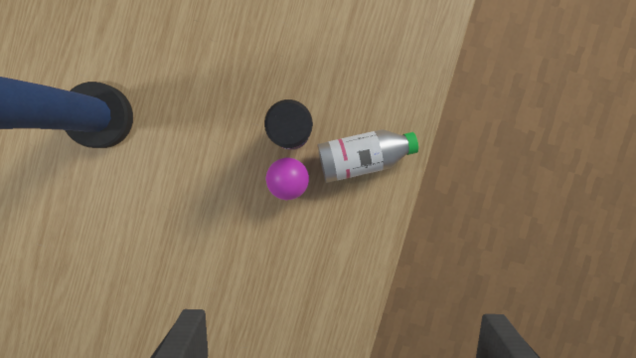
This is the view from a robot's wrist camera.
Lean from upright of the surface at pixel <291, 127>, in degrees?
About 90°.

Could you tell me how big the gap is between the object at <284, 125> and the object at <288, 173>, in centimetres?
About 1 cm.

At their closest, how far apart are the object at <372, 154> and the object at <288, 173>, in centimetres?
About 2 cm.

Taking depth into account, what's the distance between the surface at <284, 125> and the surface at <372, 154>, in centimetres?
About 14 cm.

